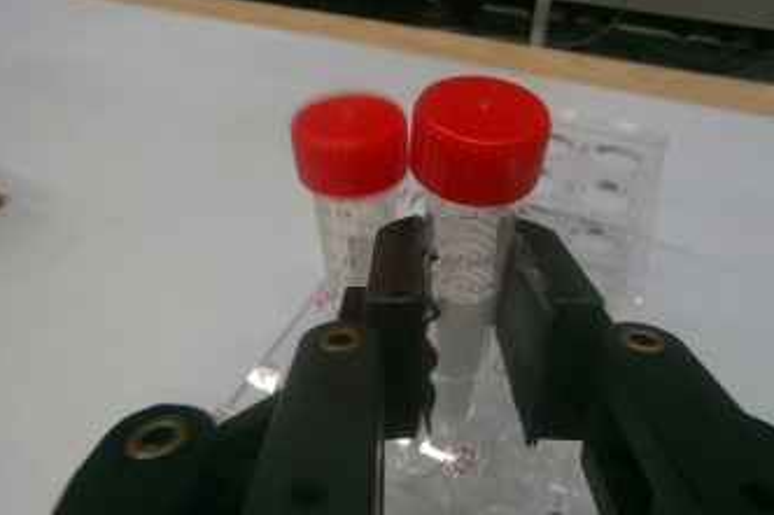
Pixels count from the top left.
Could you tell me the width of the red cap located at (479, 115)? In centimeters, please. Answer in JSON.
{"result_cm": 1.6}

